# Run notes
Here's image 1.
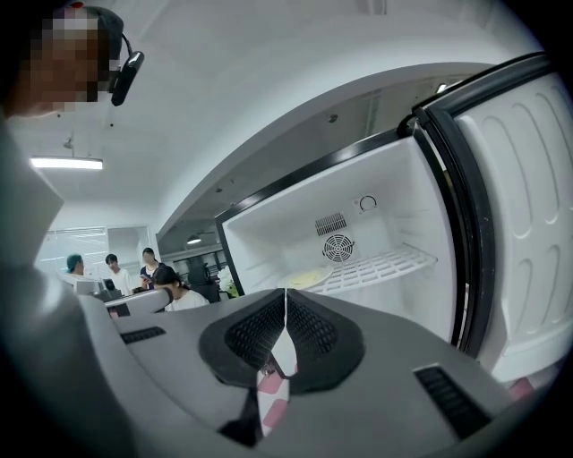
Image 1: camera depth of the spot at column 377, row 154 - 15.8 cm
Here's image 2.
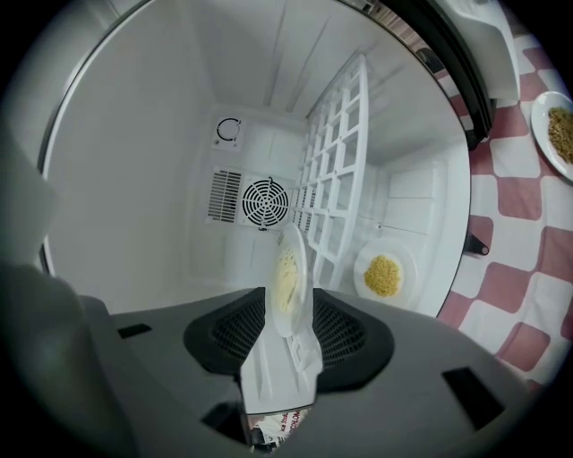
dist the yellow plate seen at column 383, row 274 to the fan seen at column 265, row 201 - 26.8 cm
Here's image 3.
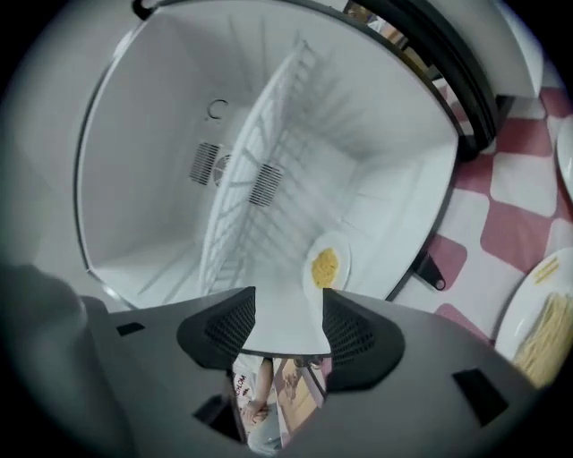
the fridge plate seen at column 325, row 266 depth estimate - 25.8 cm
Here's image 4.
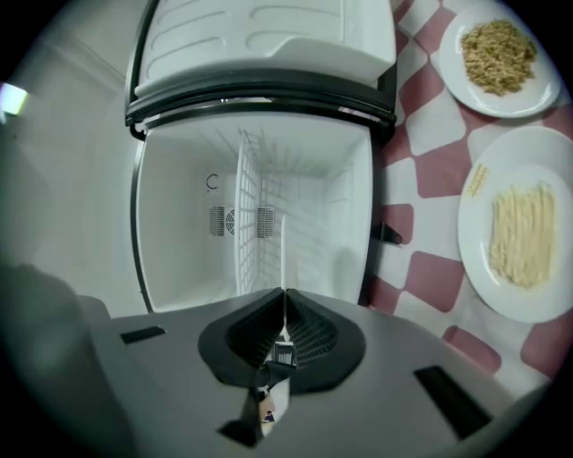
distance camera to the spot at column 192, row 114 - 16.0 cm
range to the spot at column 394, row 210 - 19.3 cm
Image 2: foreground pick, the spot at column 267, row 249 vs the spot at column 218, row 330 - the spot at column 218, row 330
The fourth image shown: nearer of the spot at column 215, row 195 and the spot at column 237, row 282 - the spot at column 237, row 282
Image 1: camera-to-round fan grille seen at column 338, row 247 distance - 36.9 cm
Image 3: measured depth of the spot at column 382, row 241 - 16.7 cm
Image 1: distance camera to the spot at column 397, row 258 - 23.3 cm
